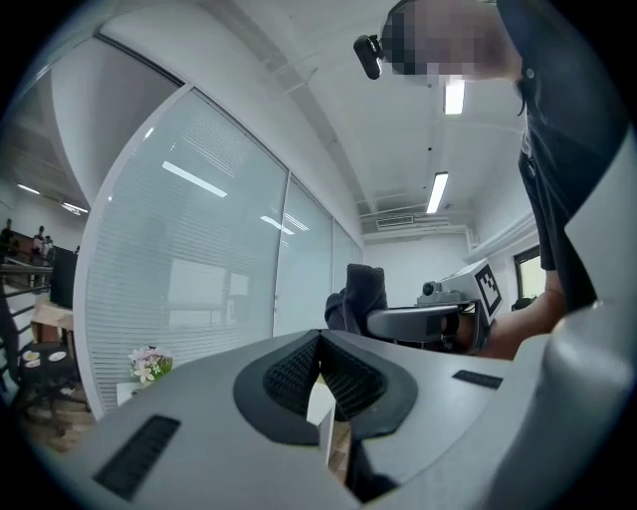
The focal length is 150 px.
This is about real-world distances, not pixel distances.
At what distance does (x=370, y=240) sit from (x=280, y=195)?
3095mm

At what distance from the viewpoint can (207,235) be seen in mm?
684

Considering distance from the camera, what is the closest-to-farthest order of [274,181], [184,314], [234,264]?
1. [184,314]
2. [234,264]
3. [274,181]

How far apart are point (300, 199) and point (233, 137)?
0.794 m

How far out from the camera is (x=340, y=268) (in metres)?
2.276

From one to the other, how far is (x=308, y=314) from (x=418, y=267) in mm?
3055

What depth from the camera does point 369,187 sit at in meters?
2.722

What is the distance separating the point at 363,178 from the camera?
251.3cm

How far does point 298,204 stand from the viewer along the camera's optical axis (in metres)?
1.397

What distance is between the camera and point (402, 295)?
3.200 m

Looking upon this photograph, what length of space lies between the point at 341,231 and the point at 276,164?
151.5 cm

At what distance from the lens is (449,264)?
289.2 cm

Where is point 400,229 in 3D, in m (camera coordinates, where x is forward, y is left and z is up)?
(3.279, -1.924, 0.639)

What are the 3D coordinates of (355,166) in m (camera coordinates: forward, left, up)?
(2.284, -0.618, 1.516)

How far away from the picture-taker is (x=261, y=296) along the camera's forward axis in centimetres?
97.0

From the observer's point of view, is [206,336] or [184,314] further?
[206,336]

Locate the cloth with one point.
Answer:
[357,295]
